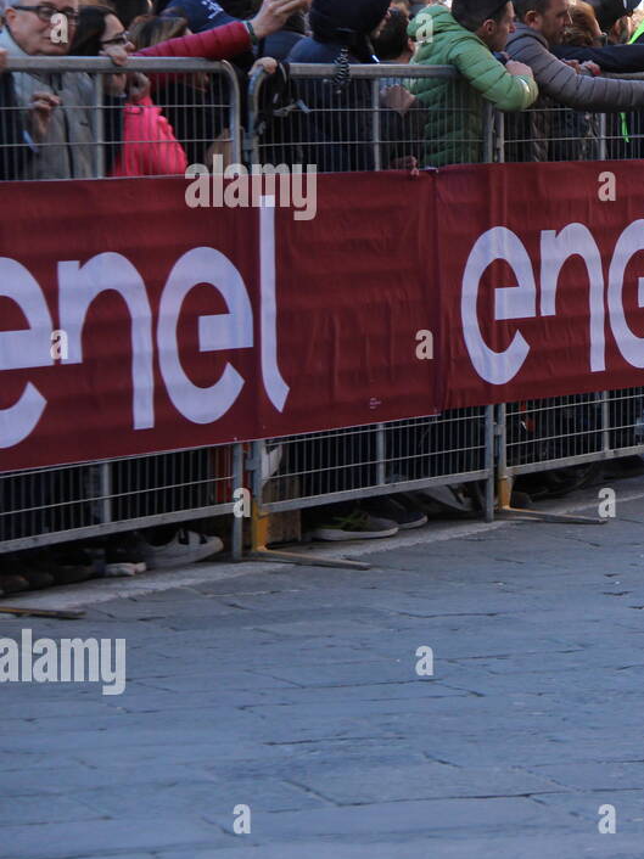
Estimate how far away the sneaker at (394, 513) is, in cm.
1925.0
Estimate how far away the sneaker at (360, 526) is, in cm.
1884.4
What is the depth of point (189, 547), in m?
17.516
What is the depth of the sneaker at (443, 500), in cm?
1993.7
